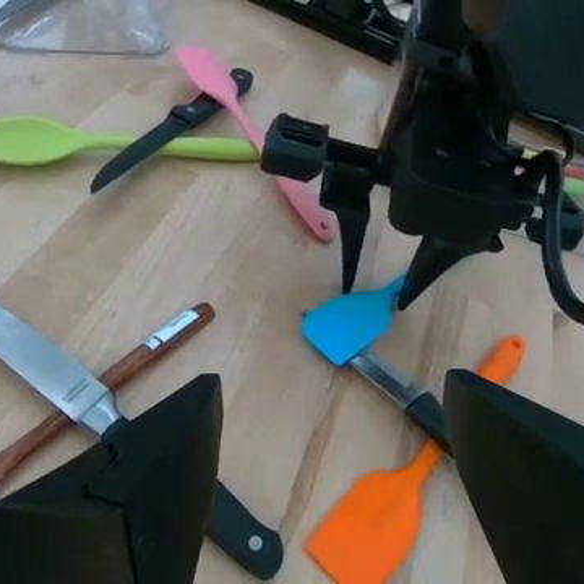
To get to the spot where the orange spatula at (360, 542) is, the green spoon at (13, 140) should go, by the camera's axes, 20.9 cm to the right, 21.7 cm down and 8.8 cm back.
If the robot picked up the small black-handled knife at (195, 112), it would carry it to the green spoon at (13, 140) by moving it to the left in the frame.
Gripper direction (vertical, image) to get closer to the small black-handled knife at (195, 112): up.
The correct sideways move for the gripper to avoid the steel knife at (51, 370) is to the right.
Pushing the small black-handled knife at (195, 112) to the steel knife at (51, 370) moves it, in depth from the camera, closer
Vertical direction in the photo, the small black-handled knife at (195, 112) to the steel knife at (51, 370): down.
